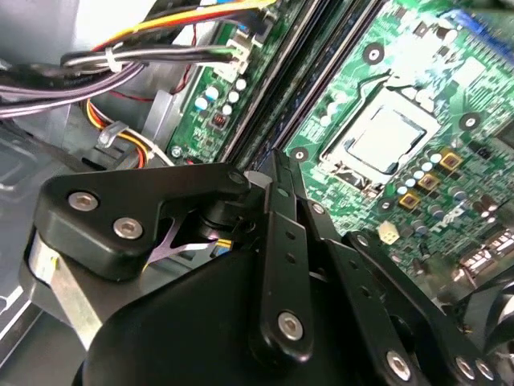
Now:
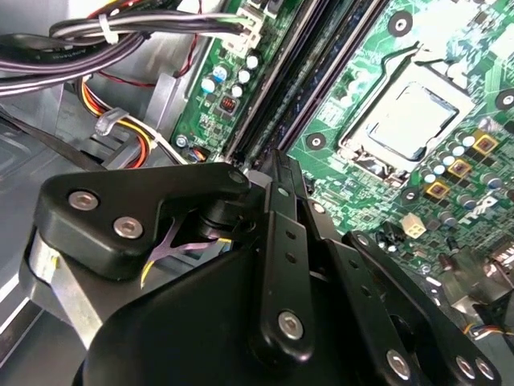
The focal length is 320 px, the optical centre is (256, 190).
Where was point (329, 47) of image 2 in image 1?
[310, 73]
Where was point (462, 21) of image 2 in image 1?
[427, 53]
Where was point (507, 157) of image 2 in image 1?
[471, 172]
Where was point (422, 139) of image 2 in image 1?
[395, 155]
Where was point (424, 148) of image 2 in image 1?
[396, 163]
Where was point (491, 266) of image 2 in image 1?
[460, 271]
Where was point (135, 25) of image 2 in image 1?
[136, 57]
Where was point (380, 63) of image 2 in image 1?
[356, 87]
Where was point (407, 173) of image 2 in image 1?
[382, 185]
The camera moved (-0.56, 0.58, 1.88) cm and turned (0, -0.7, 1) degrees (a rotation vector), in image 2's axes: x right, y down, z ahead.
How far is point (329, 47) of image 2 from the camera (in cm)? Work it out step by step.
In image 1: (310, 73)
Lens distortion: small
Corrected for the turn = (310, 73) rotated by (0, 0.7, -1) degrees = (312, 72)
Parallax in y = 72 - 47 = 25 px
Pixels from centre = 72 - 190 = -118 px
Depth = (focal length * move down - pixels from centre * move ahead) / parallax = (320 * 0.58 - (-118) * 1.88) / 25 = (185.6 - (-221.84)) / 25 = 407.44 / 25 = 16.3 cm
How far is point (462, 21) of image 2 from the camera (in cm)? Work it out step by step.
In image 1: (427, 53)
Lens distortion: small
Corrected for the turn = (427, 53) rotated by (0, 0.7, -1) degrees = (430, 49)
Parallax in x = 430 - 462 = -32 px
Pixels from centre = 430 - 256 = 174 px
Depth = (focal length * move right - pixels from centre * move ahead) / parallax = (320 * (-0.56) - 174 * 1.88) / (-32) = (-179.2 - 327.12) / (-32) = -506.32 / (-32) = 15.8 cm
